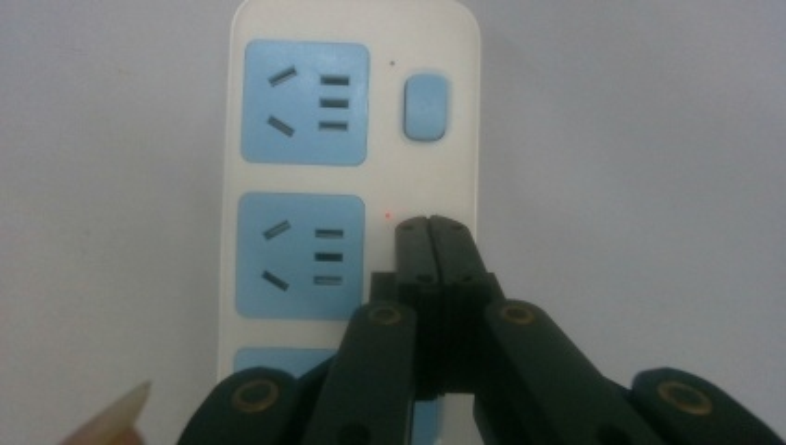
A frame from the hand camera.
How far is the blue switch @ (x=427, y=104) from the small red light @ (x=388, y=216)?
A: 20 mm
B: 13 mm
C: 32 mm
D: 51 mm
C
What size is the blue switch @ (x=427, y=104) along its longest edge?
19 mm.
Set the gripper width for the blue switch @ (x=427, y=104): how wide is it?
A: 24 mm
B: 12 mm
B
Tell me the distance from the camera to the strip @ (x=306, y=186).
A: 110 mm
B: 59 mm
A
